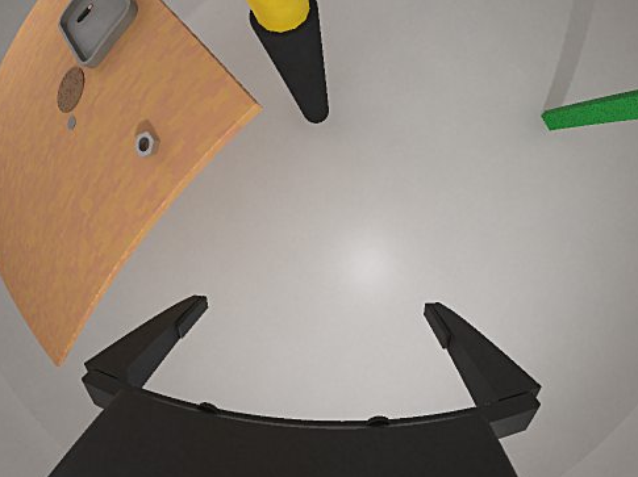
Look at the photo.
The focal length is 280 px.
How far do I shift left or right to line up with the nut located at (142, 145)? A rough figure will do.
Left by 262 mm
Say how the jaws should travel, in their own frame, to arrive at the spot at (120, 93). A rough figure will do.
Left by 322 mm / up by 183 mm / forward by 246 mm
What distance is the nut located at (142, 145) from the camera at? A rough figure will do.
334 mm
